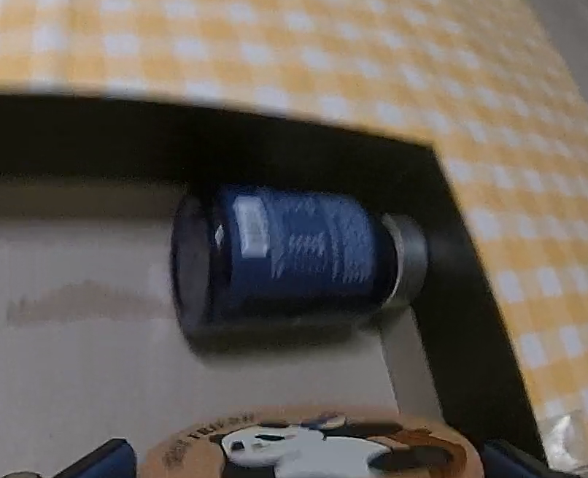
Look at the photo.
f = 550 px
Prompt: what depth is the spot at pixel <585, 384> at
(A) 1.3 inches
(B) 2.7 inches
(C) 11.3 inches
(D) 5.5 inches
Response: (C) 11.3 inches

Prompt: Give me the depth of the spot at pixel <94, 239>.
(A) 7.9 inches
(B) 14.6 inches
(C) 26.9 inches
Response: (A) 7.9 inches

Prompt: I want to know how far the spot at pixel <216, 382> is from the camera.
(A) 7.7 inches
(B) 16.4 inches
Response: (A) 7.7 inches

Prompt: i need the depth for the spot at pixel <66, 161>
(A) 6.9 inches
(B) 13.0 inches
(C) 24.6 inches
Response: (A) 6.9 inches

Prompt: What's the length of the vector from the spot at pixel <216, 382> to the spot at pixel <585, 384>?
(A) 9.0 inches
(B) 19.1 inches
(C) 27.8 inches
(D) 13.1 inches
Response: (A) 9.0 inches

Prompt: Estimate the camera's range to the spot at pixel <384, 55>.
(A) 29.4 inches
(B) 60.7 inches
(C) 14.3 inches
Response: (C) 14.3 inches

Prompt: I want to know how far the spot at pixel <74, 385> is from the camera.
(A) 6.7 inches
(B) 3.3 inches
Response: (A) 6.7 inches

